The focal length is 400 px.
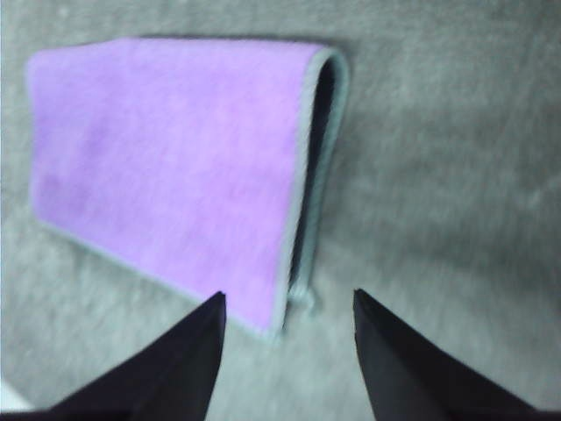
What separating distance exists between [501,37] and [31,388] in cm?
39.0

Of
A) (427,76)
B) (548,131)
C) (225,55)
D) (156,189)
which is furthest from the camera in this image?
(156,189)

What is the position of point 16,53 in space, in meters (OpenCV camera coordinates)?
(-0.221, -0.127, 0.322)

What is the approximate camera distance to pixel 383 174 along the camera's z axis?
0.16 m

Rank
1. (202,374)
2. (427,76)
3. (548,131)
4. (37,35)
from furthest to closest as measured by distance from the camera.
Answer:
(37,35), (427,76), (548,131), (202,374)

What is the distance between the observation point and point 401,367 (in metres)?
0.08

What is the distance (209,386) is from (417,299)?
0.08 meters

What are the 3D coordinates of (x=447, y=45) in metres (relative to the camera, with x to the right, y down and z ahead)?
(0.057, -0.059, 0.143)

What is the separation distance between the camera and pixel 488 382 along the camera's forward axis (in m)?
0.07

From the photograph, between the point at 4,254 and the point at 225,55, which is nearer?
the point at 225,55

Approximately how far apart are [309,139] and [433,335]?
0.301 feet

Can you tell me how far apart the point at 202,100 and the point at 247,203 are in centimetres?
5.3

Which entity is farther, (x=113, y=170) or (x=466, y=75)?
(x=113, y=170)

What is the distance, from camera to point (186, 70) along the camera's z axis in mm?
187

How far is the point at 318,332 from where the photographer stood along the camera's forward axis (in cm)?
17.3

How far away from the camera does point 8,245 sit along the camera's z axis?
1.101 ft

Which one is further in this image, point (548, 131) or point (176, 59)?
point (176, 59)

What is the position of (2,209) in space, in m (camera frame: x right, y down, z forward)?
(-0.245, 0.000, 0.340)

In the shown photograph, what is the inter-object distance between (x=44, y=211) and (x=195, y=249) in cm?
14.8

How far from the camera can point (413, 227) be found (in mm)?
150

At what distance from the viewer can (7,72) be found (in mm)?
332

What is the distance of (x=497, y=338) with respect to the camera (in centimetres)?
13.5

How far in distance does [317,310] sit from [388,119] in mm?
85
